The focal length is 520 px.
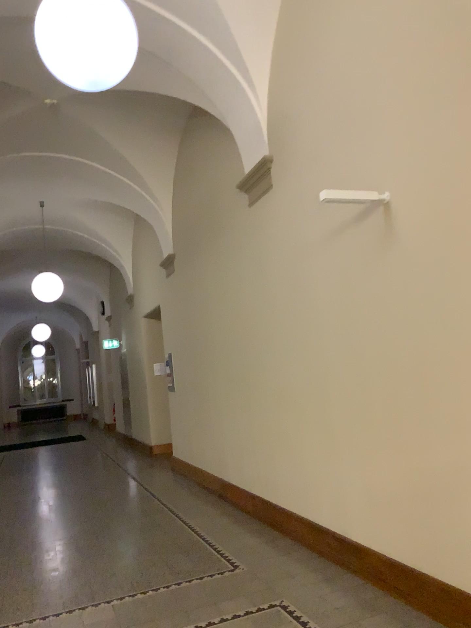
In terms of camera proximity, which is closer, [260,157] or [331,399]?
[331,399]

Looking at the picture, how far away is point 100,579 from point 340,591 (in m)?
1.80

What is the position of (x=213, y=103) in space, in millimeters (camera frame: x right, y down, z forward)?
(-197, -1915, 4887)

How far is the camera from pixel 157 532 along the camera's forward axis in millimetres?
4848

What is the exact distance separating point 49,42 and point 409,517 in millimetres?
3183

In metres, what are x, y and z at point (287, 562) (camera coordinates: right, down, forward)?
(0.39, 1.89, 3.87)

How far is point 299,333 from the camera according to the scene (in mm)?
4199

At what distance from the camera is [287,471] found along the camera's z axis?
451 centimetres

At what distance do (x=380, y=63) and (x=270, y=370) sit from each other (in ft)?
8.70

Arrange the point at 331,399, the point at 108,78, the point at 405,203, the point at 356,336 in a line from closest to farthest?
the point at 108,78
the point at 405,203
the point at 356,336
the point at 331,399

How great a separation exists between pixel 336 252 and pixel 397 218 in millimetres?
675

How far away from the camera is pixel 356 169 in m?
3.37

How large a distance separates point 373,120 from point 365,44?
48cm

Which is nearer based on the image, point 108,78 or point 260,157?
point 108,78

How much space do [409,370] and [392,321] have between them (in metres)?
0.31

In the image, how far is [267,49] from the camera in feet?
14.1

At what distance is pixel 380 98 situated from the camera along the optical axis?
310 centimetres

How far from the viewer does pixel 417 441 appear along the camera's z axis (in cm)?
298

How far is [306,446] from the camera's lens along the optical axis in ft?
13.7

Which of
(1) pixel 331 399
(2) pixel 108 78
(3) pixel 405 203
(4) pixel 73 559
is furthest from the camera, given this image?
(4) pixel 73 559

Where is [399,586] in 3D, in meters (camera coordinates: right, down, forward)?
(0.98, 1.66, 3.10)

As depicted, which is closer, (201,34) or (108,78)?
(108,78)

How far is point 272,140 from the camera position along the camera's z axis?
448 cm
